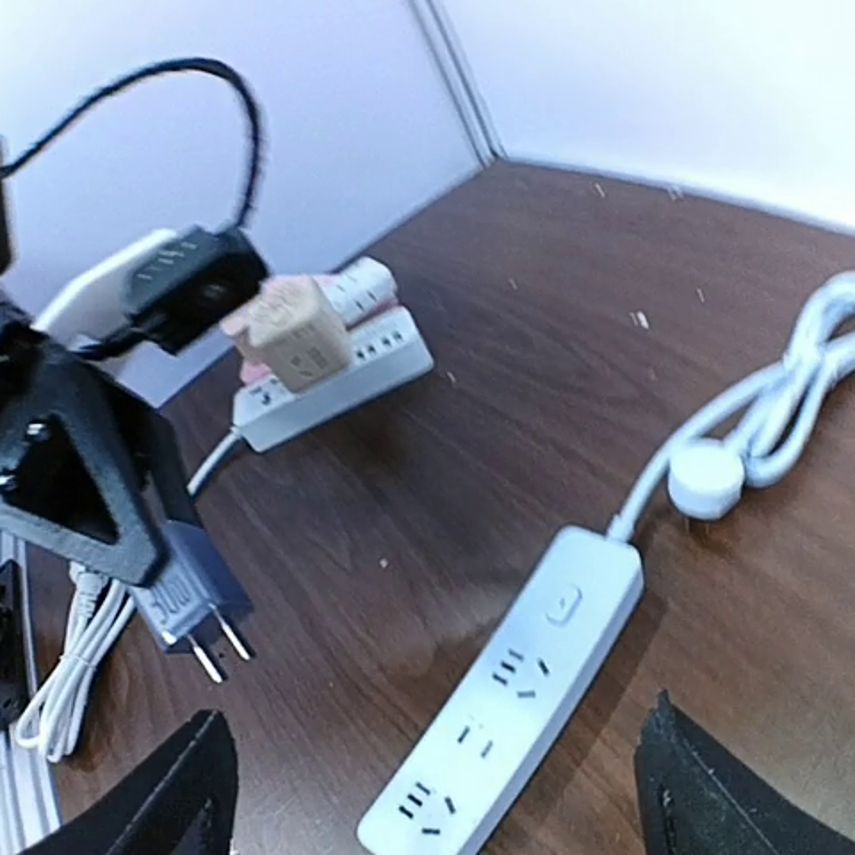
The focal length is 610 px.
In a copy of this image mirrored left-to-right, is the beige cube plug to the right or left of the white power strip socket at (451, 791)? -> right
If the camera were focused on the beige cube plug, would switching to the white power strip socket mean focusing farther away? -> no
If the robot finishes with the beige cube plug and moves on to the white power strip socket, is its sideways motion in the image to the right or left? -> right
